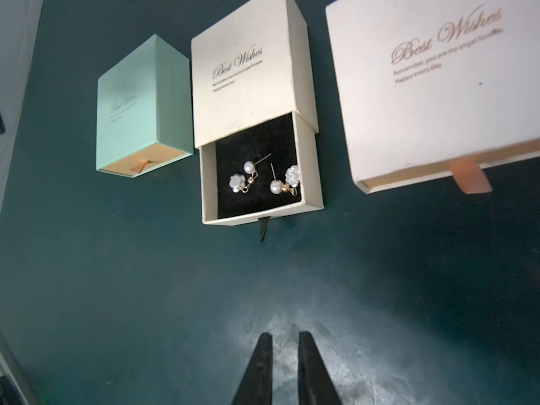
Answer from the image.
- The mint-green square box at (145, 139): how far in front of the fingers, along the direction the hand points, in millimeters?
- 142 millimeters
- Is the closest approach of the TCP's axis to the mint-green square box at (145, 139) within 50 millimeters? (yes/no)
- No
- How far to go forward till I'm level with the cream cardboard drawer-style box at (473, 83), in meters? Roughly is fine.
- 0.05 meters
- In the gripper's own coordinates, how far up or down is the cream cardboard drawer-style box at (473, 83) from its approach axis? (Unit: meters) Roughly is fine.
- 0.09 meters up
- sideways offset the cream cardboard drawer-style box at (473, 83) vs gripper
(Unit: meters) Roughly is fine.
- 0.08 meters right
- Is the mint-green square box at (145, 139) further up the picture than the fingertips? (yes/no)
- Yes
